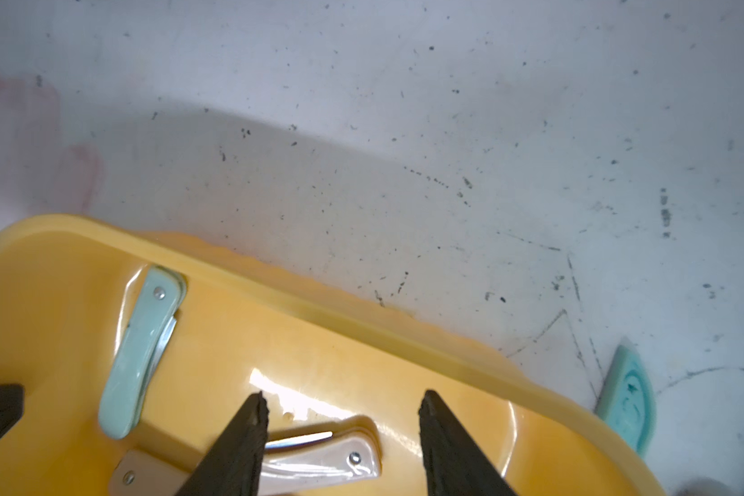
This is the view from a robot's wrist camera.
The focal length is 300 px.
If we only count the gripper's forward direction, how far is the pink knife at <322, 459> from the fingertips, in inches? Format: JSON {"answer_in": 1.0}
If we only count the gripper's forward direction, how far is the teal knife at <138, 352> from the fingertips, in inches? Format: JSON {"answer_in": 2.2}
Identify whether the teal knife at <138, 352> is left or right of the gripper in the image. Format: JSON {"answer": "left"}
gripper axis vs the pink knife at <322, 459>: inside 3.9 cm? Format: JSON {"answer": false}
